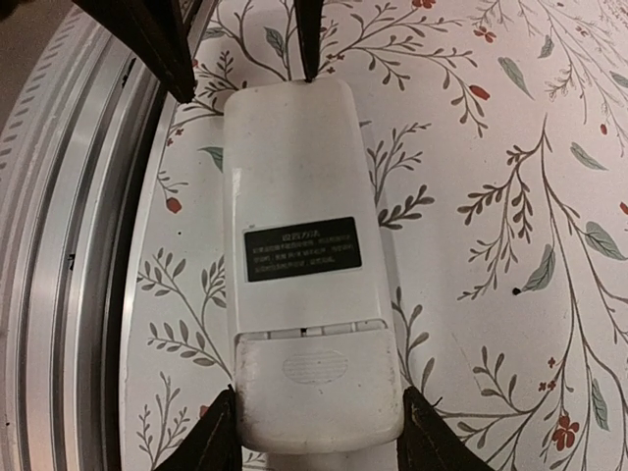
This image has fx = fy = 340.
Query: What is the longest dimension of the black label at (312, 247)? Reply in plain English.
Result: My estimate is 3.7 cm.
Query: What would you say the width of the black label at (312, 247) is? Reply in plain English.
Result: It measures about 1.6 cm.
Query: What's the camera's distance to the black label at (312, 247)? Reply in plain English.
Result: Roughly 10.7 cm.
